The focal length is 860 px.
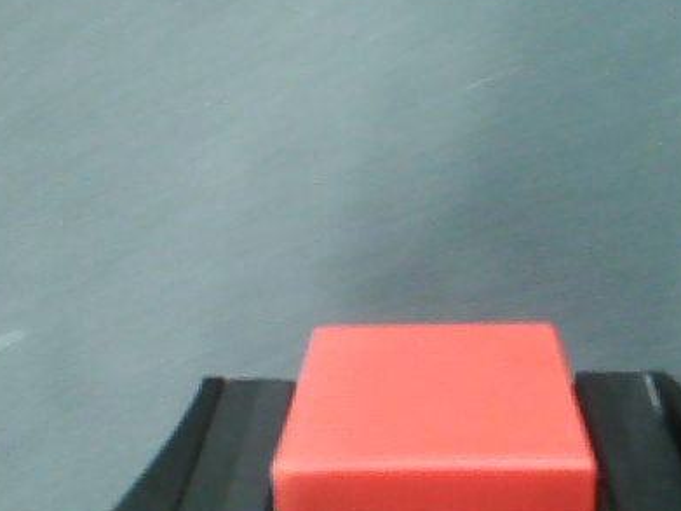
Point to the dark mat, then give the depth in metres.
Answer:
[391, 72], 0.221 metres

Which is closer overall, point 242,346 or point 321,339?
point 321,339

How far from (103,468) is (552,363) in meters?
0.139

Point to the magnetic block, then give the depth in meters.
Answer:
(434, 494), 0.090 meters

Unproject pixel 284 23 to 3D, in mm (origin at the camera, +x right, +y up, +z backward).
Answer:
(-15, 61, -227)

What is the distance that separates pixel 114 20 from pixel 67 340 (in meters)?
0.084

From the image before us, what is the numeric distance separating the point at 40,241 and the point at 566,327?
13.2 centimetres

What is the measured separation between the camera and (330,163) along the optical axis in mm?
220

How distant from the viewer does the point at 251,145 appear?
223 mm

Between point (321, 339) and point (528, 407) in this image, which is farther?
point (321, 339)

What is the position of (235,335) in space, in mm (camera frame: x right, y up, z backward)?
(-25, -19, -216)

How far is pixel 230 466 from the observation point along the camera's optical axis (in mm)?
100

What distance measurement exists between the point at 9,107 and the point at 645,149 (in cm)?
16.3

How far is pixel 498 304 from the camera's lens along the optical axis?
0.208 meters

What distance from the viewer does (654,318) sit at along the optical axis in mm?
202

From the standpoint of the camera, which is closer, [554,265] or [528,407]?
[528,407]

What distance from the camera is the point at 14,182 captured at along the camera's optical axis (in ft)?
0.750

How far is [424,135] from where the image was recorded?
217mm

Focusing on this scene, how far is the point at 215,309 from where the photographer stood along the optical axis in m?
0.217
